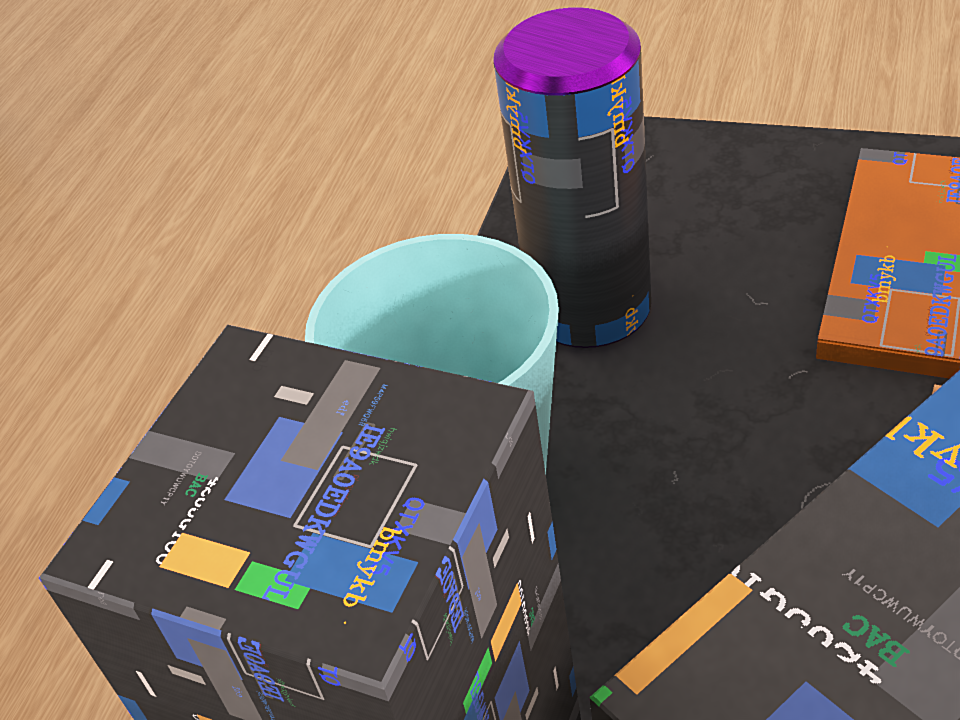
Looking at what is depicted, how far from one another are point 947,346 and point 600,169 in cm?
15.6

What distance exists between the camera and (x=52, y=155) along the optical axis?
2.23m

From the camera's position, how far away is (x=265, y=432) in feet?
0.82

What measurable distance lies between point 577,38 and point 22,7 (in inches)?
98.43

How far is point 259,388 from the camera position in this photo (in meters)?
0.26

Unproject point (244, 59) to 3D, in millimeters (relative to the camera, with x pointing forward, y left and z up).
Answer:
(2375, 452, 576)

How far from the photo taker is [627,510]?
1.514 ft

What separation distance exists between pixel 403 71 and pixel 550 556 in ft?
6.82

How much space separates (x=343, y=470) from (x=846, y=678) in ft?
0.45

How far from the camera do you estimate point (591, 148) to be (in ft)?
1.46

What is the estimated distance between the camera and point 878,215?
0.54 meters

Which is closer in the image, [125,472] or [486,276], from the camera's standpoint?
[125,472]

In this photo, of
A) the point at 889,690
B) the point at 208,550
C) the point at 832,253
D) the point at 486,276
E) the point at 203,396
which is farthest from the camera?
the point at 832,253

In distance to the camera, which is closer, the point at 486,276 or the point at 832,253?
the point at 486,276

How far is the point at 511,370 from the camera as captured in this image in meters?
0.47

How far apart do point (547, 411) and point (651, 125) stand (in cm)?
24.7

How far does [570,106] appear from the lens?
431mm

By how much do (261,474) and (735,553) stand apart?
0.807 feet

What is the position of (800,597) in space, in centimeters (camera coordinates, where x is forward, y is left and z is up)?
(31.0, -8.0, -5.9)

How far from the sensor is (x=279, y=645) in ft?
0.70

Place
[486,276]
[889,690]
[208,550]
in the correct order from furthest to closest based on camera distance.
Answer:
[486,276] → [889,690] → [208,550]

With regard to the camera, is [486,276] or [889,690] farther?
[486,276]

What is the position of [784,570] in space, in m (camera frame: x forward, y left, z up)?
(0.316, -0.078, -0.054)
